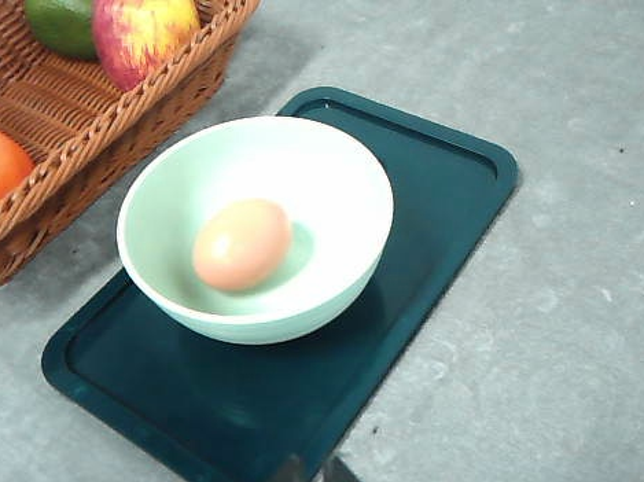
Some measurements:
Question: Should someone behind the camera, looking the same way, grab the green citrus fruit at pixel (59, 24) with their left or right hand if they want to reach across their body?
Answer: Right.

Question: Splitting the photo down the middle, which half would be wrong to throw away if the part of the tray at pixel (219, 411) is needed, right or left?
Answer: Left.

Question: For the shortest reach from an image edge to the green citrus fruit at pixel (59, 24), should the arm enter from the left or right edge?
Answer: Left.

